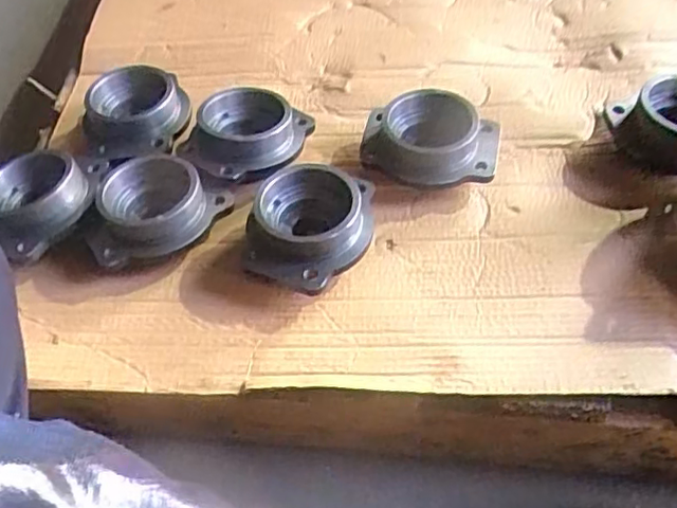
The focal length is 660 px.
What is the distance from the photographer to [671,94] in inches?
23.60

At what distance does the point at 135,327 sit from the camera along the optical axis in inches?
21.03

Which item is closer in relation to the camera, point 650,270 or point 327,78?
point 650,270

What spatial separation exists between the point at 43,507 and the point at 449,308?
1.308ft

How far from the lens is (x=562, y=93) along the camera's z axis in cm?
67.8

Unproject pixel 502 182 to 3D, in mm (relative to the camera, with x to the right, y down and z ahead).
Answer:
(149, -65, 601)

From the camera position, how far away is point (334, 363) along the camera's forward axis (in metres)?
0.497

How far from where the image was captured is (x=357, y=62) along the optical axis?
0.730 meters

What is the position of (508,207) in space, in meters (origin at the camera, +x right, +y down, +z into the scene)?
(0.149, -0.041, 0.583)

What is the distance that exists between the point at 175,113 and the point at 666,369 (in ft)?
1.592

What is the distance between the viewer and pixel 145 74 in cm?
65.4

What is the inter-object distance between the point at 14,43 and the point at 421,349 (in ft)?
2.663

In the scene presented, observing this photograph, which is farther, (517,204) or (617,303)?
(517,204)

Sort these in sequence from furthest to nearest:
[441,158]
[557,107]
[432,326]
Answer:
[557,107] > [441,158] > [432,326]

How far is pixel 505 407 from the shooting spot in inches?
19.10

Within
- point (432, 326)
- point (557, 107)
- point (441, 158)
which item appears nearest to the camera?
point (432, 326)

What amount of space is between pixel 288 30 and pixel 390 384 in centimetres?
44.3

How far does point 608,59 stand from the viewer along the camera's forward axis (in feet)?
2.313

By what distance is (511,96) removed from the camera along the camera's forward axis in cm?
68.8

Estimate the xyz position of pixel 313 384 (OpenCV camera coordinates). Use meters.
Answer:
(-0.018, 0.096, 0.485)

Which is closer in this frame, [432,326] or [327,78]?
[432,326]

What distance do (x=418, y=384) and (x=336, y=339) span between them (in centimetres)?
7.3

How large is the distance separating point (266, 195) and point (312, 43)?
270 millimetres
